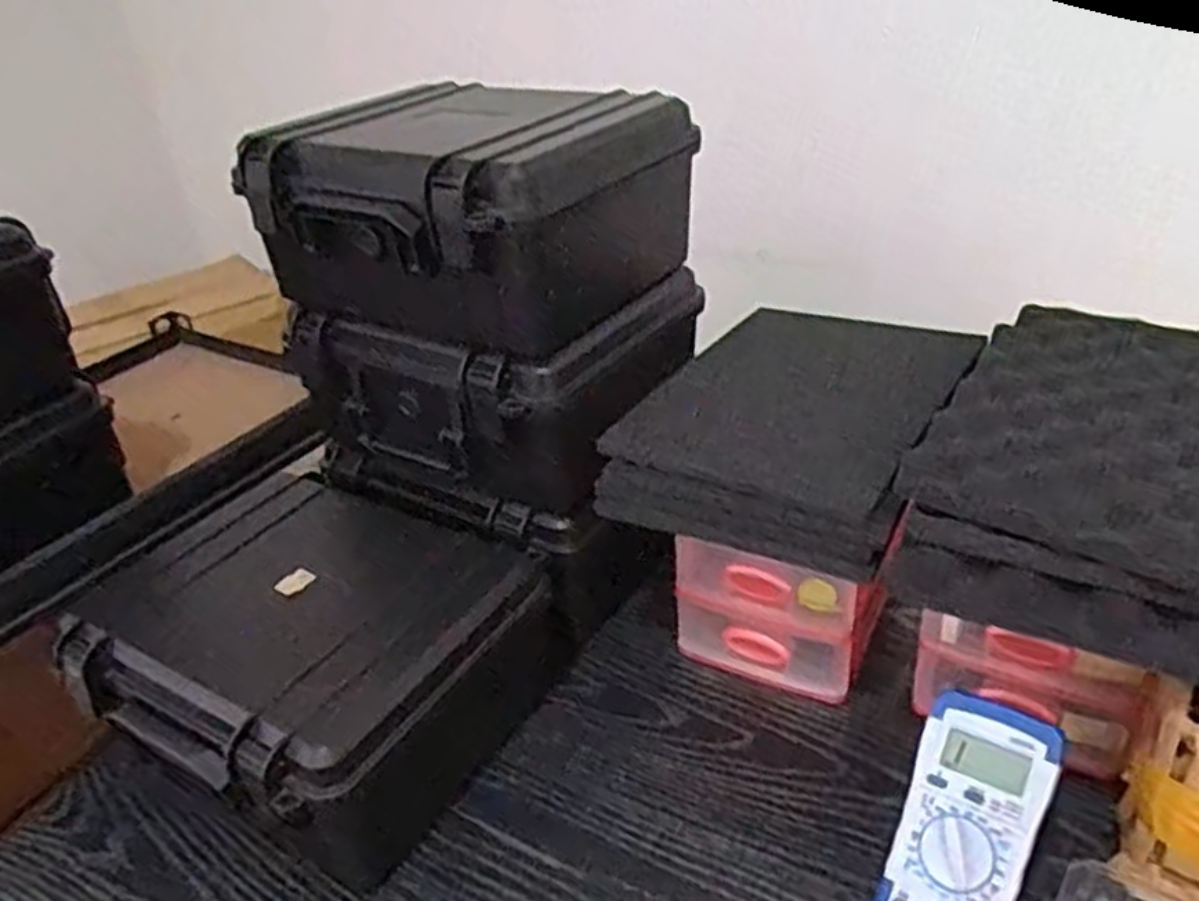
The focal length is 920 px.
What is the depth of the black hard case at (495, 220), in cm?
65.3
